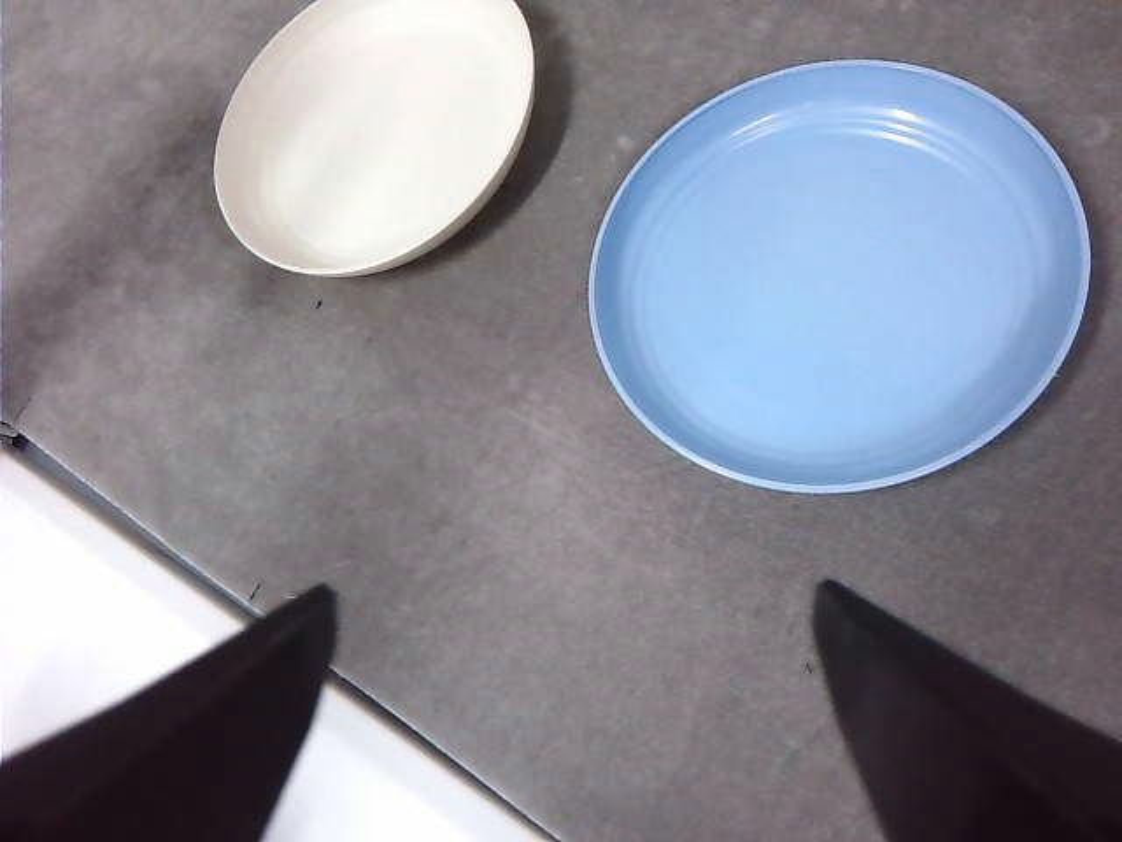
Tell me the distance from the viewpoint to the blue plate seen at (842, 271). approx. 35.3 cm
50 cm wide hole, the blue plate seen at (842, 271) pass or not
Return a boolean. true
